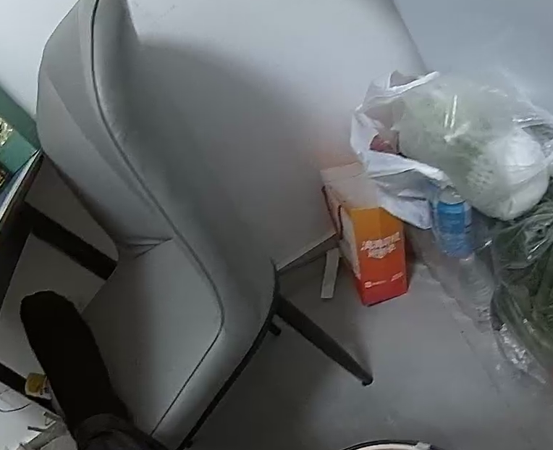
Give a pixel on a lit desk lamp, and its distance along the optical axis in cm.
No lit desk lamp visible.
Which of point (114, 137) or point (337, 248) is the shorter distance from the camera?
Point (114, 137).
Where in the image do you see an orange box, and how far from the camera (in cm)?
(376, 253), 93 centimeters
